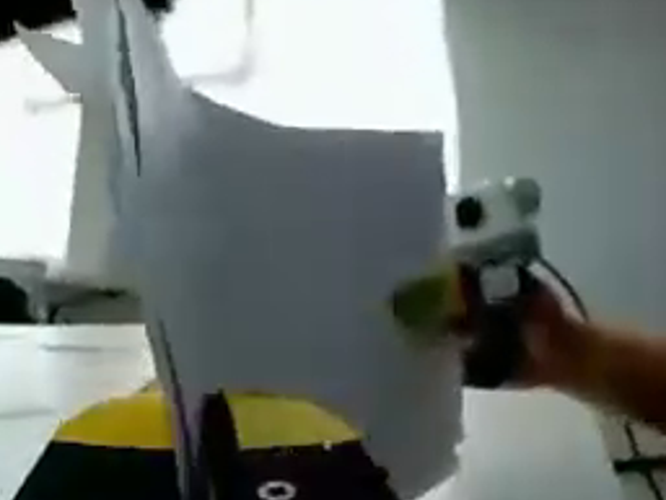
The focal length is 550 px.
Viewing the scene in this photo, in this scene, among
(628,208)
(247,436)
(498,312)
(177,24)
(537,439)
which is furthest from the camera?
(177,24)

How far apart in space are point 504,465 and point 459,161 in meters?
2.229

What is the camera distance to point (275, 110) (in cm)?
289.4

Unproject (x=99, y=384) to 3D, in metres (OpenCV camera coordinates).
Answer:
(-0.319, 0.205, 0.720)

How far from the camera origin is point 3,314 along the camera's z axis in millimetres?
2132

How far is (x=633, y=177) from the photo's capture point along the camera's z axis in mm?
2272

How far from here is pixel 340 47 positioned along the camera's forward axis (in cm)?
280.1

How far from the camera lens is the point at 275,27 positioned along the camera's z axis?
9.638 feet

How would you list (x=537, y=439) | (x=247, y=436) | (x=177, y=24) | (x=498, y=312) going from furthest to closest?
(x=177, y=24) > (x=537, y=439) > (x=498, y=312) > (x=247, y=436)

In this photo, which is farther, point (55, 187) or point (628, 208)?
point (55, 187)

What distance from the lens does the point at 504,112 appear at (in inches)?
98.61

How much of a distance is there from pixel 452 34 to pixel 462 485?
2.572 m

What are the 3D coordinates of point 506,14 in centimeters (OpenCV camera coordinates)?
(94.4, -112.1, 251.5)

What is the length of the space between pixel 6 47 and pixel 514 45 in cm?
390.0

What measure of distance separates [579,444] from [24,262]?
2.658 meters

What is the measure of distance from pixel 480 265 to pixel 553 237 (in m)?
2.208

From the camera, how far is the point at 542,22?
2451 millimetres

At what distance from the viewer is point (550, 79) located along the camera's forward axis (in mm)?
2432

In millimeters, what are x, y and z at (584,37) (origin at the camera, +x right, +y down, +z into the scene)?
(1309, -943, 2374)

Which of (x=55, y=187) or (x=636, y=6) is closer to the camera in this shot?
(x=636, y=6)

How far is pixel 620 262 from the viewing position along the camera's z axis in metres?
2.274

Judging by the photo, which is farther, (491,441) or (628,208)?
(628,208)

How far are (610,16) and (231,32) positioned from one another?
217.6 cm
